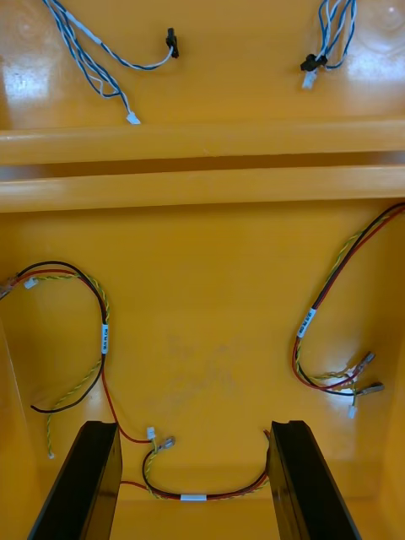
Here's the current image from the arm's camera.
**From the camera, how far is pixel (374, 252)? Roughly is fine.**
9 inches

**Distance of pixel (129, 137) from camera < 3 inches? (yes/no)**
no

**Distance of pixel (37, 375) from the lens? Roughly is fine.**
10 inches

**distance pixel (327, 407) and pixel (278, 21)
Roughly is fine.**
11 inches

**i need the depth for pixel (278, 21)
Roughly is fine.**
7 inches

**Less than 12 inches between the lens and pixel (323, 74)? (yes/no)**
yes

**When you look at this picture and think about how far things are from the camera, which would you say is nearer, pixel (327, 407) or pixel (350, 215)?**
pixel (350, 215)

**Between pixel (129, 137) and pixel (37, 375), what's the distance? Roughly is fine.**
8 inches

